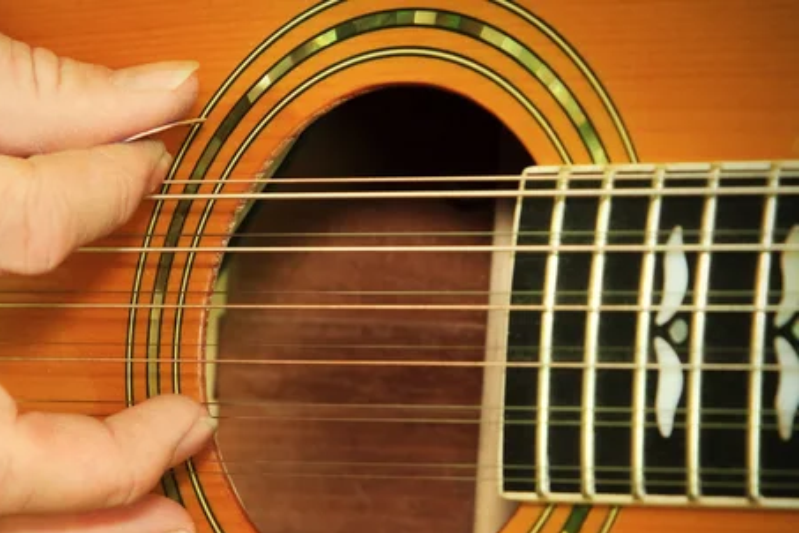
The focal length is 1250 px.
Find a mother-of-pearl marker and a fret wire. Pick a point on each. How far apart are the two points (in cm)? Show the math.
Mother-of-pearl marker: pixel (662, 346), depth ≈ 23.9 cm
Fret wire: pixel (761, 339), depth ≈ 23.3 cm
Offset in the image plane ≈ 1.7 cm
Depth offset = 23.9 − 23.3 = 0.6 cm
Distance = √(offset in the image plane² + depth offset²) = √(1.7² + 0.6²) = 1.8 cm
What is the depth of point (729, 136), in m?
0.241
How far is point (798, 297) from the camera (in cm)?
23.1
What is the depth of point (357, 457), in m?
0.316
